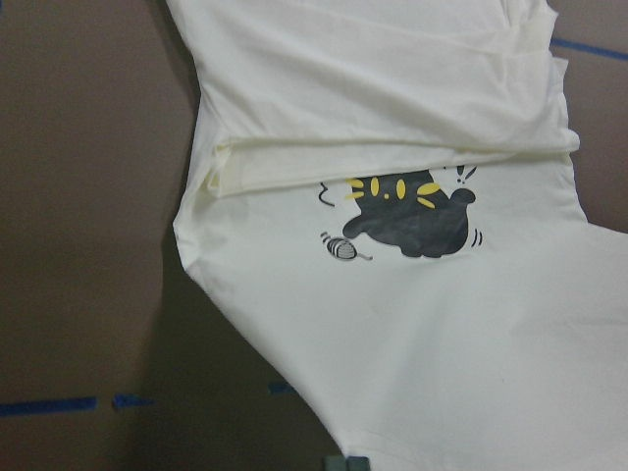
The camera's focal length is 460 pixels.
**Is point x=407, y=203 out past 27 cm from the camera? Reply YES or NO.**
YES.

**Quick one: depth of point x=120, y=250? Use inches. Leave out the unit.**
14.8

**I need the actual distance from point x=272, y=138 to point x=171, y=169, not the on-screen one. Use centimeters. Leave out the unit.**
8.9

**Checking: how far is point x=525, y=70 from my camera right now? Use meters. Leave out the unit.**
0.503

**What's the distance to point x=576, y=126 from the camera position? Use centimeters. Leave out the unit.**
55.1

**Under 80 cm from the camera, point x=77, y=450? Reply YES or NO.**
YES.

